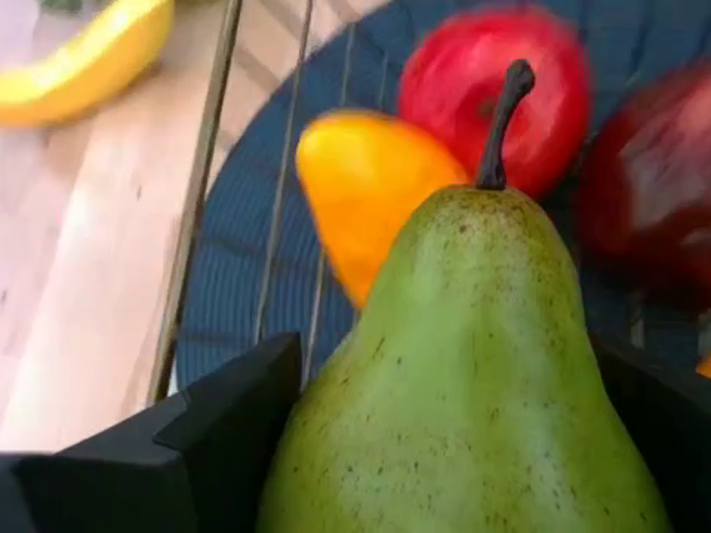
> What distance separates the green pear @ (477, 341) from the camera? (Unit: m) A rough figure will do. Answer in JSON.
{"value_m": 0.07}
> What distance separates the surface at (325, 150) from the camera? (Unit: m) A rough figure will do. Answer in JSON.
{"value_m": 0.16}
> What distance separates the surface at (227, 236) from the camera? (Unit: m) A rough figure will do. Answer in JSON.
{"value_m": 0.29}
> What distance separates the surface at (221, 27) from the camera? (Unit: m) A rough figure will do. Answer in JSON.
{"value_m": 0.33}
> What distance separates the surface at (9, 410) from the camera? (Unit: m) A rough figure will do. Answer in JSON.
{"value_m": 0.31}
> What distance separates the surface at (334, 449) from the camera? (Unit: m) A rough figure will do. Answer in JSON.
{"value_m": 0.07}
